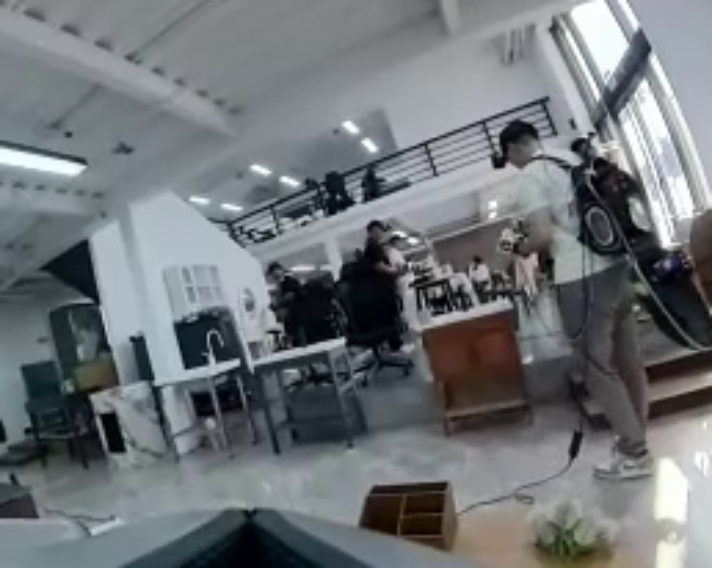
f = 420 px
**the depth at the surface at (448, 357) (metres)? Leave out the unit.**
2.61

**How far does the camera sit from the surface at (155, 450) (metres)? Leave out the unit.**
3.44

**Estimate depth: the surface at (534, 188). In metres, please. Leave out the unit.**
1.72

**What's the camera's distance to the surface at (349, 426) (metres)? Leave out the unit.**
2.92

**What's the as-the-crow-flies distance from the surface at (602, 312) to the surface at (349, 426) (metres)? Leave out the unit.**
1.90

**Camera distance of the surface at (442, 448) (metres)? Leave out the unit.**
2.49

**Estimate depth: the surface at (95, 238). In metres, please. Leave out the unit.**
4.06

